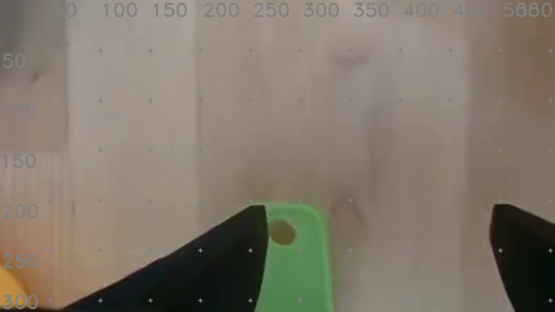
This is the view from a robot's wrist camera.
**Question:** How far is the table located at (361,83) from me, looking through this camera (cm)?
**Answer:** Around 14.5 cm

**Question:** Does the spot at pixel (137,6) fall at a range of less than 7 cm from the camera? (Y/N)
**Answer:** N

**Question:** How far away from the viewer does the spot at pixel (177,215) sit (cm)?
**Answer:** Around 15.7 cm

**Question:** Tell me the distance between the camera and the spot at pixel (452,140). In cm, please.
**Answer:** Around 14.1 cm

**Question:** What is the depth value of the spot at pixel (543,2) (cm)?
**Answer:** Around 13.4 cm

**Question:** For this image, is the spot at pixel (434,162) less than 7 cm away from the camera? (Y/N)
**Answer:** N

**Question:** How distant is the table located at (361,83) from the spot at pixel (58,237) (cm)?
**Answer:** Around 12.2 cm

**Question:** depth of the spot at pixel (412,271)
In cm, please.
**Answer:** Around 14.5 cm

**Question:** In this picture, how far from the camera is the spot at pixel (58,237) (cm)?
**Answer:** Around 16.5 cm

